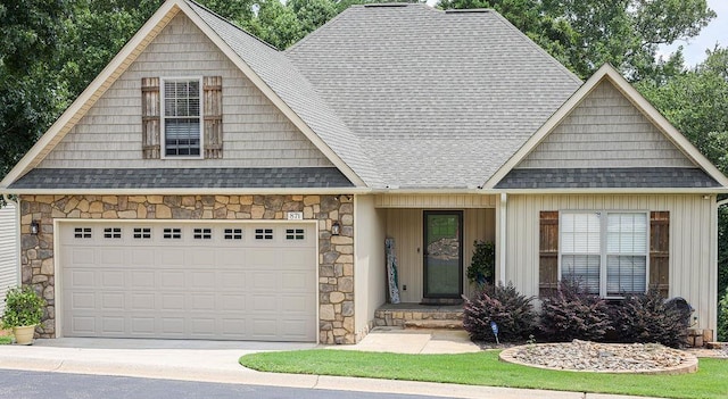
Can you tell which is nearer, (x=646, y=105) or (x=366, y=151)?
(x=646, y=105)

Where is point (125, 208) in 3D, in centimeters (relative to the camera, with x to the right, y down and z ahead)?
(-442, 17, 1603)

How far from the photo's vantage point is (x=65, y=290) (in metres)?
16.4

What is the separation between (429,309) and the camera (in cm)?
1770

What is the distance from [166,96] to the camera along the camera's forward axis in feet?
52.6

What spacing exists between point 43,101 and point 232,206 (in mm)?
7110

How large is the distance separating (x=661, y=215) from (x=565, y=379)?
5.22 metres

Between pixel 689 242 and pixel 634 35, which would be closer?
pixel 689 242

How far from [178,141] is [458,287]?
6.92 m

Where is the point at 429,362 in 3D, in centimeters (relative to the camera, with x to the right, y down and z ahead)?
(99, 246, 1309)

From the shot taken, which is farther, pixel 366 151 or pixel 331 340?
pixel 366 151

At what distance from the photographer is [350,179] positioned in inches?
593

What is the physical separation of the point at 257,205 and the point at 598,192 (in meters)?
6.16

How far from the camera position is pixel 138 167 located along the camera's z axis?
1614 cm

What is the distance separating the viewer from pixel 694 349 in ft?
50.5

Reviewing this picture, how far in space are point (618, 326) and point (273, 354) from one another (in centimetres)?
613

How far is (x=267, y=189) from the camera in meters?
15.3

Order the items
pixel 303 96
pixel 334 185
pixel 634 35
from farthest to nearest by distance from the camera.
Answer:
1. pixel 634 35
2. pixel 303 96
3. pixel 334 185

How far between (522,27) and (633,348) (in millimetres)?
25580

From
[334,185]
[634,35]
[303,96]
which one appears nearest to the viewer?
[334,185]

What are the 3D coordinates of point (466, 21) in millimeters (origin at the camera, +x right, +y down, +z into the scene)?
(2659, -4612, 22328)

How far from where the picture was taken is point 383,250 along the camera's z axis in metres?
18.7

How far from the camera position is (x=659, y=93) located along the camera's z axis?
1348 inches
